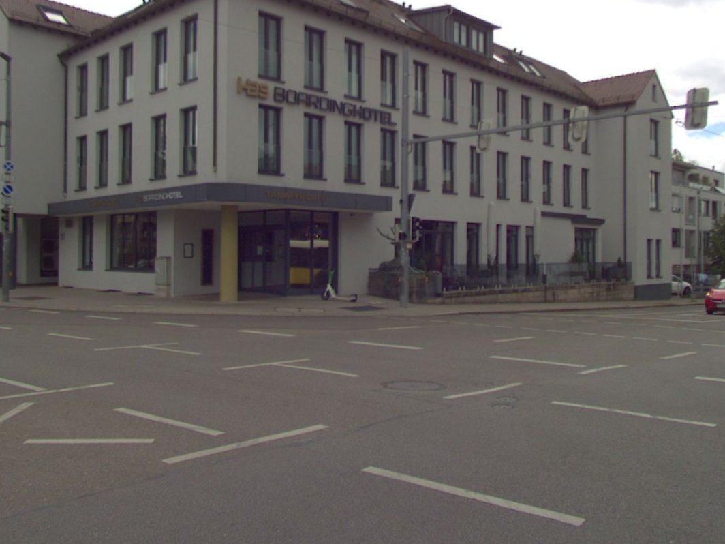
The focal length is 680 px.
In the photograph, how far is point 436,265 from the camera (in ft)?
101

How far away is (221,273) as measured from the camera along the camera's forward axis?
22.6 m

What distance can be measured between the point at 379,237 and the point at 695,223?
43.8 m

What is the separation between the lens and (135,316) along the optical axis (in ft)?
67.4

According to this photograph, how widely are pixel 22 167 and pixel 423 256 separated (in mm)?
18104

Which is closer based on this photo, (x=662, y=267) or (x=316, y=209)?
(x=316, y=209)

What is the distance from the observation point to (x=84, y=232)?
98.4ft

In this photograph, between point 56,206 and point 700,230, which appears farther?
point 700,230

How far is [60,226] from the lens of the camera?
102 feet

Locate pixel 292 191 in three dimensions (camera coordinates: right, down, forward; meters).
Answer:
(-2.51, -2.81, 24.20)

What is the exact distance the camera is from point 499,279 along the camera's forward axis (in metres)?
34.4

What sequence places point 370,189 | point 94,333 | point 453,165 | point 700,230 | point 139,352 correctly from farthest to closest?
point 700,230
point 453,165
point 370,189
point 94,333
point 139,352

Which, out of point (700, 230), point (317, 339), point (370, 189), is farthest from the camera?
point (700, 230)

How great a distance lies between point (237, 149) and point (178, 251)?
4.65 m

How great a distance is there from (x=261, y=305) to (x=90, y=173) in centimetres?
1090

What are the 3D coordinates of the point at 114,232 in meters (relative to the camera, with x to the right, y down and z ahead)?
(-10.50, -1.62, 28.33)

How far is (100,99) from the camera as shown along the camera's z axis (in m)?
28.7

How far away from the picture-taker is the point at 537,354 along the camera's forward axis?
12.6m

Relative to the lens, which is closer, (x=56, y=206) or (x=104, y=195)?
(x=104, y=195)

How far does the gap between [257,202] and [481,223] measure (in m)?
14.5

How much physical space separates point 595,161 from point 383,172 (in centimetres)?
1958

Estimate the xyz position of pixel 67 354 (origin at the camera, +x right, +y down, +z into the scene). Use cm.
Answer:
(-497, 135, 1136)

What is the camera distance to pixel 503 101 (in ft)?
114
